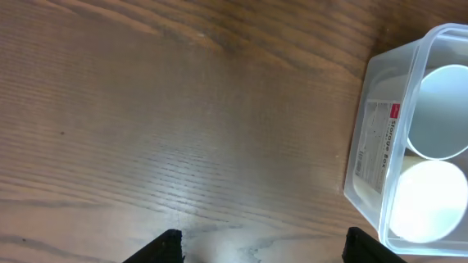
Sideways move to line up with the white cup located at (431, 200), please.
0.150 m right

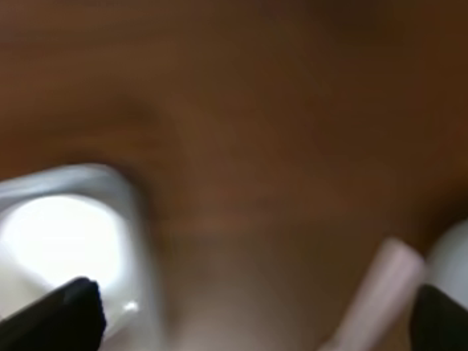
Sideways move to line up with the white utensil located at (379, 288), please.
0.113 m right

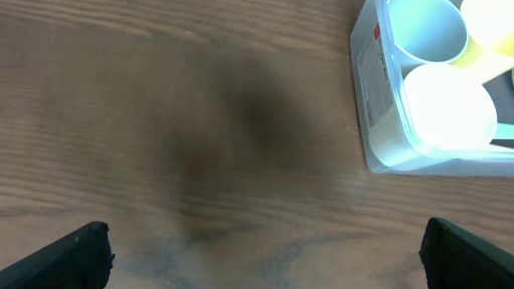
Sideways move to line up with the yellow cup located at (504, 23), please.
0.227 m right

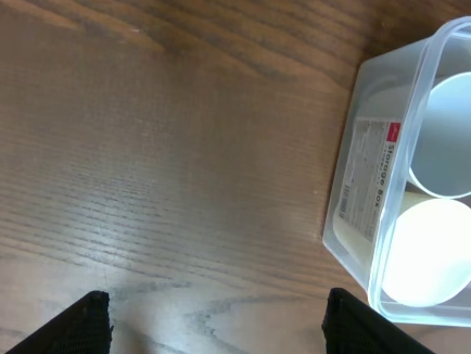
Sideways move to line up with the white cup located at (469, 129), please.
0.175 m right

